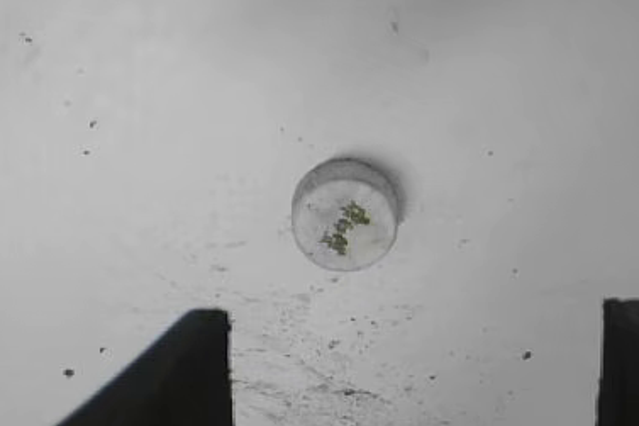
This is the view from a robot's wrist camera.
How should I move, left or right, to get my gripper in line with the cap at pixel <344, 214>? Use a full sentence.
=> Horizontally, the cap at pixel <344, 214> is offset from the gripper to the left.
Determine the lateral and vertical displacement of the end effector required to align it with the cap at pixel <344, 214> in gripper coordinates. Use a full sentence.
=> Aligning the claw with the cap at pixel <344, 214> in the gripper's frame takes 1.9 cm to the left and 2.3 cm down.
